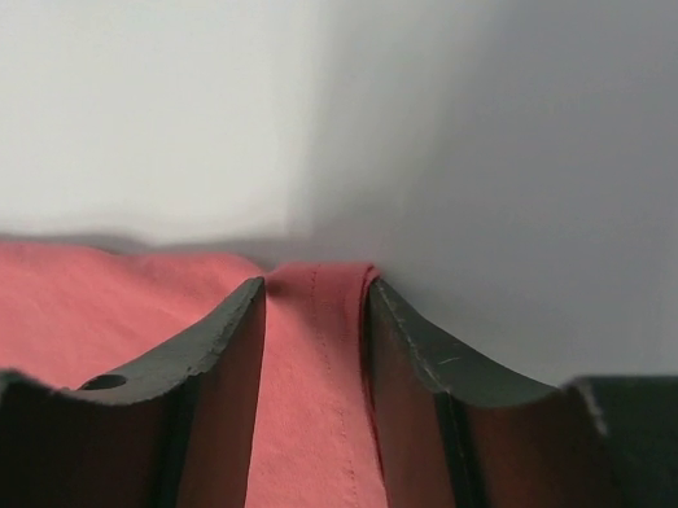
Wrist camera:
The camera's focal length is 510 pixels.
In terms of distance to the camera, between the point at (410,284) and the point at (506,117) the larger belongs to the point at (410,284).
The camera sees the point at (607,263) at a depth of 125 mm.
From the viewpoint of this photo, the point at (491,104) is 130 mm away.
